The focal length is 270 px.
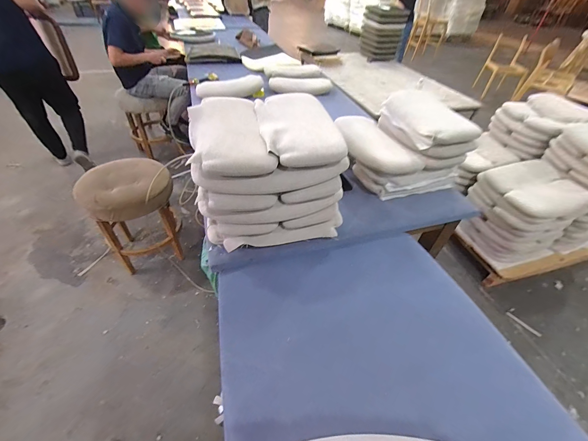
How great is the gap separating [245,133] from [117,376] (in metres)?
1.353

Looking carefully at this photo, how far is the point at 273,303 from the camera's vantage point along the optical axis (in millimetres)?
815

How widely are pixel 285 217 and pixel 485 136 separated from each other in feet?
7.184

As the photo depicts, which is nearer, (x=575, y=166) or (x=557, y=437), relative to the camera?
(x=557, y=437)

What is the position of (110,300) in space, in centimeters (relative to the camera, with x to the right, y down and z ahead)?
(-111.2, 48.4, 162.9)

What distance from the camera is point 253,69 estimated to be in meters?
2.419

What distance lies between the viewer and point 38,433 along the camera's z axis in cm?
116.2

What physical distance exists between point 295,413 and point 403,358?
1.026 feet

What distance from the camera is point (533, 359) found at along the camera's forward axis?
1.477m

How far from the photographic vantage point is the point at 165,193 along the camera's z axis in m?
1.490

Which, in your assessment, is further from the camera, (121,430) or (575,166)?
(575,166)

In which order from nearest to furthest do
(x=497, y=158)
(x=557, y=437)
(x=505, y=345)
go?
1. (x=557, y=437)
2. (x=505, y=345)
3. (x=497, y=158)

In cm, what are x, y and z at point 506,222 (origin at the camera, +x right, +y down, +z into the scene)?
(129.8, 1.0, 164.8)

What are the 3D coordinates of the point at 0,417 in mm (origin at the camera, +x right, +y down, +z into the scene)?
(-1307, 875, 1198)

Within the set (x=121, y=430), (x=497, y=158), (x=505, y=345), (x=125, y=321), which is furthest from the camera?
(x=497, y=158)

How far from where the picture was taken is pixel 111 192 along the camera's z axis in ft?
4.594

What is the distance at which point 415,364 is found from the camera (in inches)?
27.81

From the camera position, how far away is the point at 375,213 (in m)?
1.072

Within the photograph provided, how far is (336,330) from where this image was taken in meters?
0.760

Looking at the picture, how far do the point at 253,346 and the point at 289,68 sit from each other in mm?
2001

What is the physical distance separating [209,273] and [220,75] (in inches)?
77.24

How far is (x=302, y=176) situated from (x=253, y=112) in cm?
30.7
